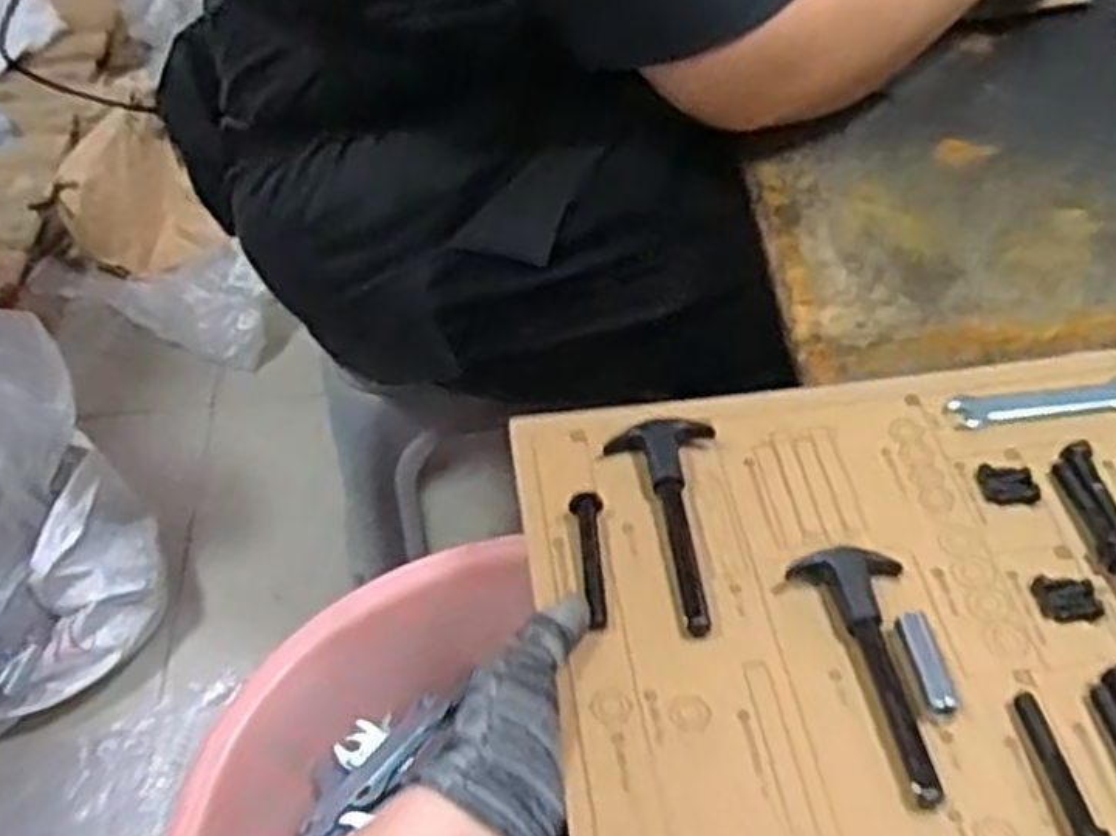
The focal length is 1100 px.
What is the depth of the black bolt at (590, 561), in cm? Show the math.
Edge pixels: (584, 492), (603, 630)
Actual span ~ 6.6 cm
Span in the image = sqrt((603 - 584)**2 + (630 - 492)**2) = 139 px
Distance = focal length * actual span / span in the image = 1100 * 6.6 / 139 = 52.2 cm
